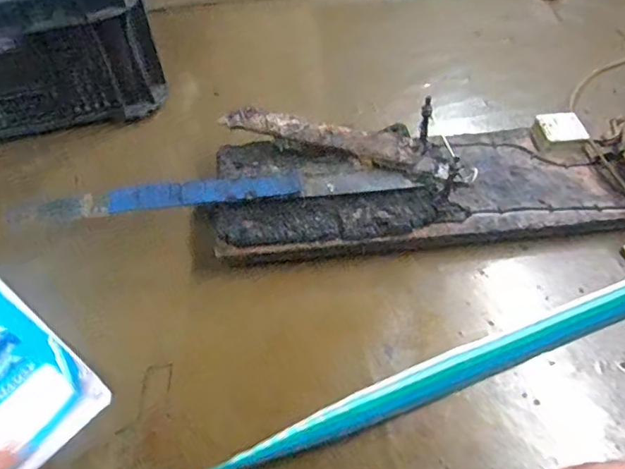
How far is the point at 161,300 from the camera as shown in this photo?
508 mm

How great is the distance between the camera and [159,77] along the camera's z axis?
0.70 metres

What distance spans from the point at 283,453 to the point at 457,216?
0.924 feet

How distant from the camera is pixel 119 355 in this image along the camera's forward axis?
1.552ft

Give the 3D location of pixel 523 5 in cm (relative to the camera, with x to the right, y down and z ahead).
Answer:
(37.5, -40.9, 88.7)

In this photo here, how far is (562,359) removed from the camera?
454 mm

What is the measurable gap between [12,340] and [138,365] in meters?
0.13

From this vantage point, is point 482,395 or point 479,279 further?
point 479,279

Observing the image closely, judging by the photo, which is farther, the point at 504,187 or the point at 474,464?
the point at 504,187

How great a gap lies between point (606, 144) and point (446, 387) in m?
0.36

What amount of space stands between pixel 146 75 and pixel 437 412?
1.826 feet

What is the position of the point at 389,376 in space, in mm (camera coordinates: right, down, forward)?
(67, 124, 450)

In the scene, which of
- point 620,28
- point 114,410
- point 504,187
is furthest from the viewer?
point 620,28

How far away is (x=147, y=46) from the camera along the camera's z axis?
2.212 ft

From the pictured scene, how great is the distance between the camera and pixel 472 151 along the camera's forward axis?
598mm

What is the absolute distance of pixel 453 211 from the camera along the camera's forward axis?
522mm

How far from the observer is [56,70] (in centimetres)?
64.0

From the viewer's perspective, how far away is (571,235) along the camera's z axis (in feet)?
1.71

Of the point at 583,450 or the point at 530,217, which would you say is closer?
the point at 583,450

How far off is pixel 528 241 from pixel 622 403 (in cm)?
16.7

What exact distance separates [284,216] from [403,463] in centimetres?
25.1

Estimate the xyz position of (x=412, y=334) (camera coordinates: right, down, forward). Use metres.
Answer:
(0.092, 0.092, 0.475)

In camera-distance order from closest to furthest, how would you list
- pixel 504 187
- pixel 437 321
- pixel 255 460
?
pixel 255 460
pixel 437 321
pixel 504 187
